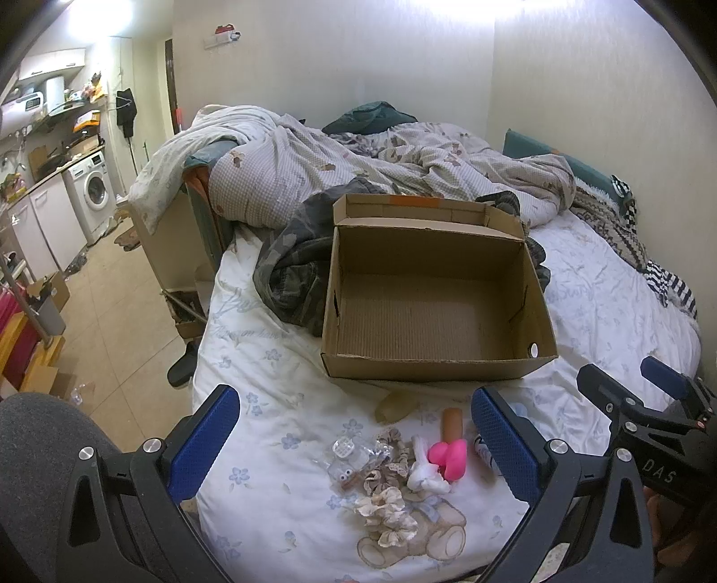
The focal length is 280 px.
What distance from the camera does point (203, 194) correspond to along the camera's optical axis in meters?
0.509

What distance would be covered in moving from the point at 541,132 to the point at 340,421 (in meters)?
1.775

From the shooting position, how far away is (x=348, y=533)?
20.8 cm

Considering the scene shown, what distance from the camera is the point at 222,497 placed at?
222 mm

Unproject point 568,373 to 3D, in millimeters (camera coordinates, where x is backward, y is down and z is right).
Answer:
(-342, 112, 347)

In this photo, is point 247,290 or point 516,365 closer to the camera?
point 516,365

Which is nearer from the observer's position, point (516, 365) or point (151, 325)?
point (516, 365)

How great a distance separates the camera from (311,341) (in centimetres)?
39.8

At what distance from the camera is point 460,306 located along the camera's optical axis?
41.7 cm

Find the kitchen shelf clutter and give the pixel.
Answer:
[81,97]

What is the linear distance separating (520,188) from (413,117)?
36.74 inches

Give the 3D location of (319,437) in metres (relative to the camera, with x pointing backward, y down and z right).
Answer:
(-0.293, 0.153, -0.042)

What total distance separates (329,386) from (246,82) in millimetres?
1804

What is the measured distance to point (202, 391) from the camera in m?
0.329

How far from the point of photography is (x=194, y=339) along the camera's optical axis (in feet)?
3.123

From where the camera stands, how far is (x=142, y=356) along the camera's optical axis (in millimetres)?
897

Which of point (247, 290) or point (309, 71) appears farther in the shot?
point (309, 71)

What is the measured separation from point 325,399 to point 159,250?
89.0 centimetres
